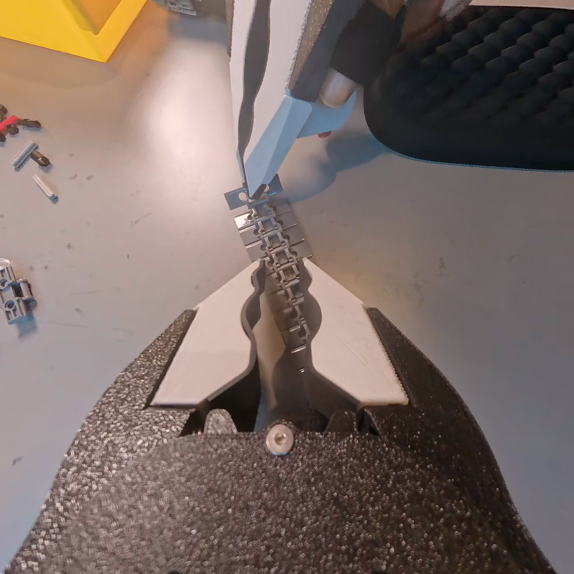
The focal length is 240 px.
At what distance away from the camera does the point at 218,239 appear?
0.539 ft

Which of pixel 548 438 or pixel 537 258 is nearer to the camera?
pixel 548 438

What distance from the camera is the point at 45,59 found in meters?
0.207

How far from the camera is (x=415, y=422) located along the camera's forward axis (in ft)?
0.194

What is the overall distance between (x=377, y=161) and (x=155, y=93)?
0.186m

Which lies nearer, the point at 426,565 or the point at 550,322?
the point at 426,565

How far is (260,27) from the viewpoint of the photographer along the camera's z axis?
4.36 inches

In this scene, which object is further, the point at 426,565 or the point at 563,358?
the point at 563,358

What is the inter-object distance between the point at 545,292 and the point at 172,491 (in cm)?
21.0

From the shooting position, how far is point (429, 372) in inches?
2.81

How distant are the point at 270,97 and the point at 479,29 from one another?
185 mm

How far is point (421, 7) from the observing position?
0.383ft

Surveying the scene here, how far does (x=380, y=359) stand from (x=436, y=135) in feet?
0.541

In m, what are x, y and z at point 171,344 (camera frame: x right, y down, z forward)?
(-0.038, 0.019, 0.079)

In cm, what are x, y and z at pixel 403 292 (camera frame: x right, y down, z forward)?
(7.3, 0.3, 15.1)

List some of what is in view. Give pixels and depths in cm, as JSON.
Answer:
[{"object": "pale grey rod", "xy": [46, 187], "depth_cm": 17.2}, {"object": "black pin", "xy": [42, 160], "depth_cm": 17.7}, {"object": "grey hinge-like block", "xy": [15, 292], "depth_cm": 15.6}, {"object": "grey desk", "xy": [155, 217], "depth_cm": 16.9}, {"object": "yellow box", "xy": [71, 24], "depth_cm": 17.7}]

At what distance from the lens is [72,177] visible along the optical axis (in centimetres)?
17.9

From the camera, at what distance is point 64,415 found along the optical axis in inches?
5.53
